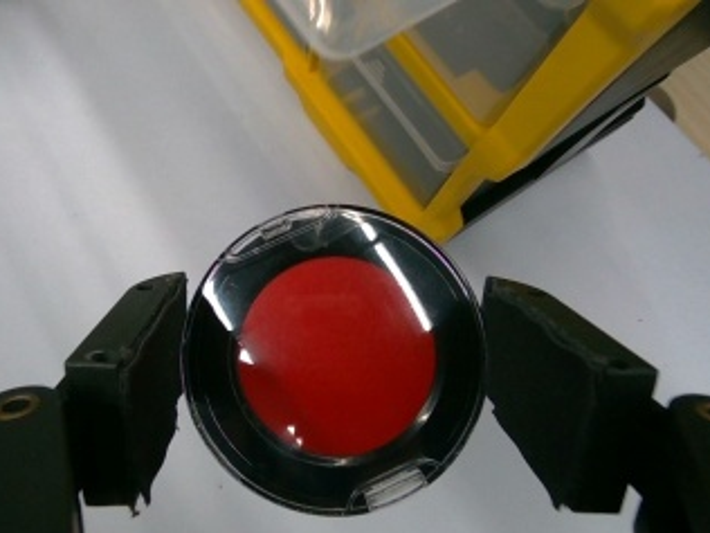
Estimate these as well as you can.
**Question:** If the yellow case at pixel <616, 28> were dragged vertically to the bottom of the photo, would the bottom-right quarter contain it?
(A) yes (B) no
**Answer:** A

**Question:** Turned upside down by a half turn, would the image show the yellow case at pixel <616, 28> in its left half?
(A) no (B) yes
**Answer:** B

